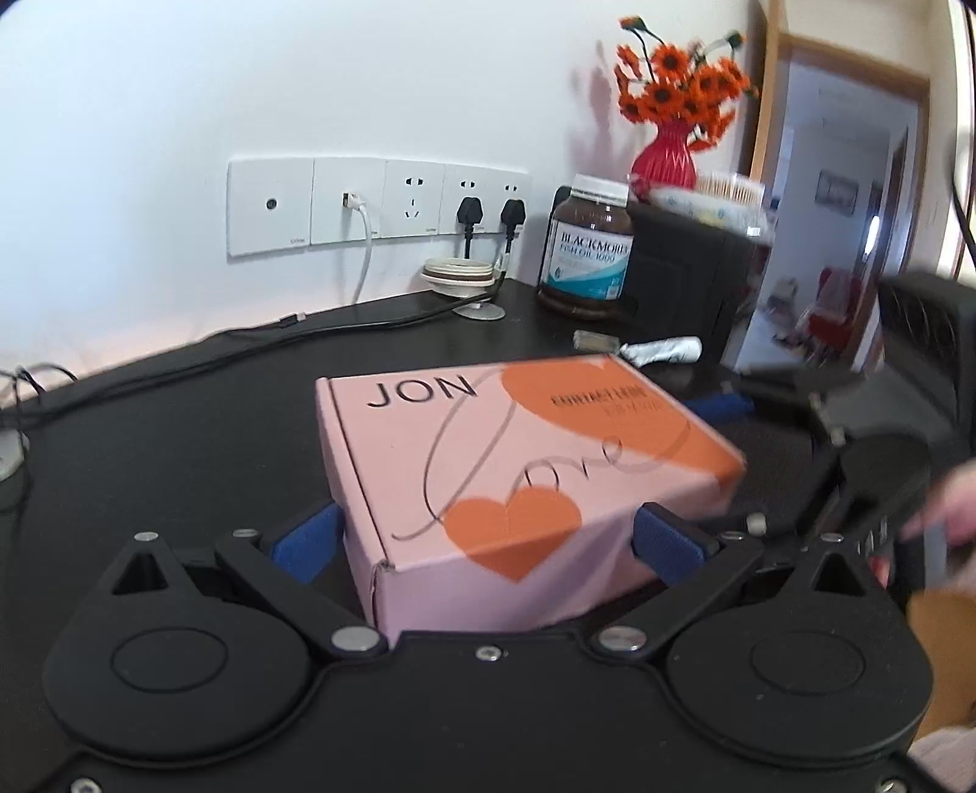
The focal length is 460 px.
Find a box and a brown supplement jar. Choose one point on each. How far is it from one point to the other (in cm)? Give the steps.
Box: pixel (489, 491), depth ≈ 15.2 cm
Brown supplement jar: pixel (591, 232), depth ≈ 46.4 cm
Difference across the image ≈ 23.8 cm
Depth difference = 46.4 - 15.2 = 31.2 cm
Straight-line distance = √(difference across the image² + depth difference²) = √(23.8² + 31.2²) = 39.2 cm
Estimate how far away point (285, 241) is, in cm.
38.7
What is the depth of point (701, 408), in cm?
23.5
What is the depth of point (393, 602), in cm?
12.3
